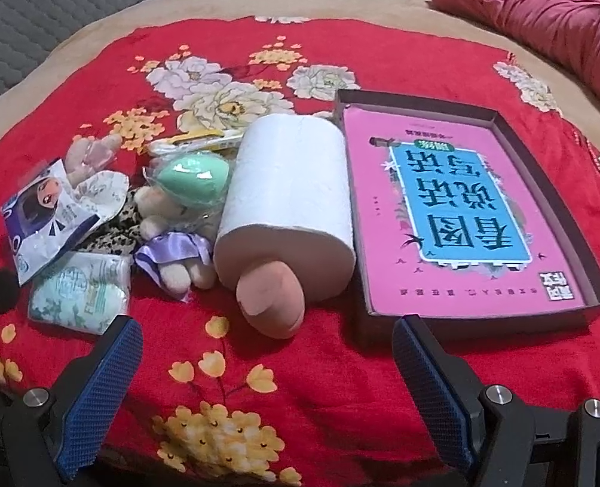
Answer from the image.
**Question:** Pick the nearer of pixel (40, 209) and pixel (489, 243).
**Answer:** Pixel (40, 209).

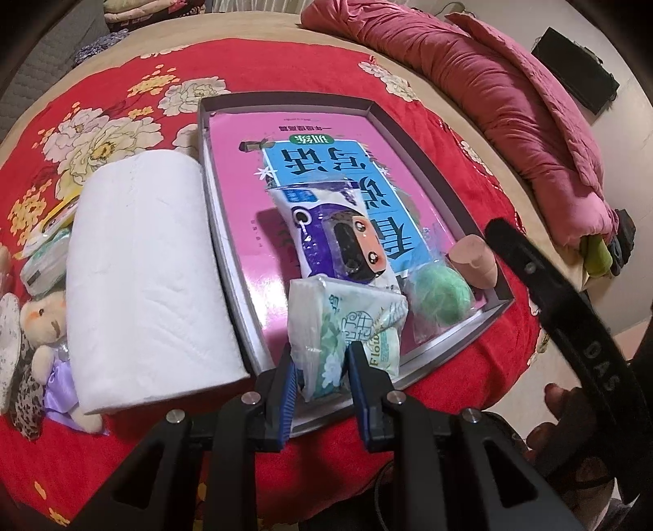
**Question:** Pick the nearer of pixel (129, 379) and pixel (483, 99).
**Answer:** Pixel (129, 379).

